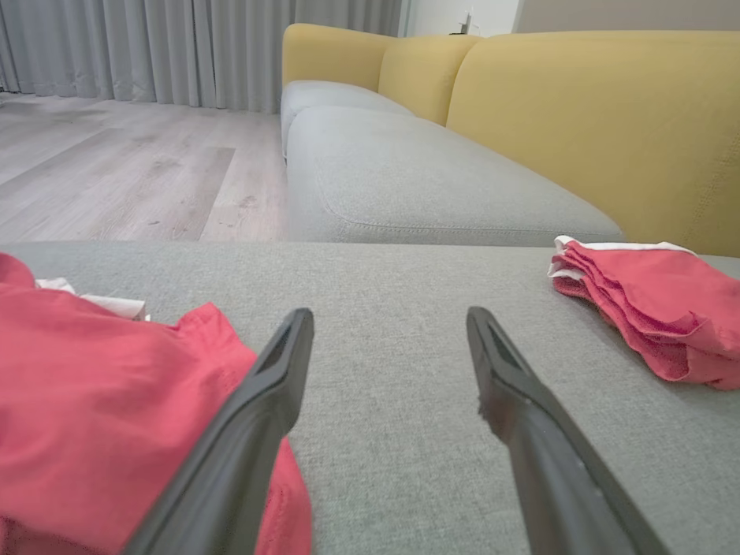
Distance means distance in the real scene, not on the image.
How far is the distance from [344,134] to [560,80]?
53.5 cm

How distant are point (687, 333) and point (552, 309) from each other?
0.09 metres

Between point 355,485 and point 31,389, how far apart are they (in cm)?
11.7

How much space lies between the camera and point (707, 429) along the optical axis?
191mm

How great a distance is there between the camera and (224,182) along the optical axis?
162.0 centimetres

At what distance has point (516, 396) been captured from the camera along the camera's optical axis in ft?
0.25

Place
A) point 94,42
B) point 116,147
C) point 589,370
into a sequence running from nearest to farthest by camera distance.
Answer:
point 589,370 → point 116,147 → point 94,42

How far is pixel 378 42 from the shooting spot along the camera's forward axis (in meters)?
2.44

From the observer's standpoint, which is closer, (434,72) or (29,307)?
(29,307)

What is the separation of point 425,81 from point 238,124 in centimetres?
151.8

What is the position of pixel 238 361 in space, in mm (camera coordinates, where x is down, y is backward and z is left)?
(41, -189, 64)

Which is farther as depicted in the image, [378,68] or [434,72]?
[378,68]

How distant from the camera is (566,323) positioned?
26.7 centimetres

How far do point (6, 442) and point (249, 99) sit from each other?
3612mm

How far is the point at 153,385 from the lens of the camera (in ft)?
0.51

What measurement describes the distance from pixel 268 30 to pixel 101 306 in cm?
351.9

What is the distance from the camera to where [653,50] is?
694 millimetres

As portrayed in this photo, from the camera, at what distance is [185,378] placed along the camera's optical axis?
176 mm

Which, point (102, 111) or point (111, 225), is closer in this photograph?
point (111, 225)

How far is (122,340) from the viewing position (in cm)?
17.2

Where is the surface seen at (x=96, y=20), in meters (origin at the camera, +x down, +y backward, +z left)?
(-1.841, -2.796, 1.953)

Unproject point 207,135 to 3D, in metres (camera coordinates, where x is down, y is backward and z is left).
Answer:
(-0.829, -2.316, 0.948)

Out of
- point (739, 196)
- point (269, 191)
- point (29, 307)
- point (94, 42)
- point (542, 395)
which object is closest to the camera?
point (542, 395)
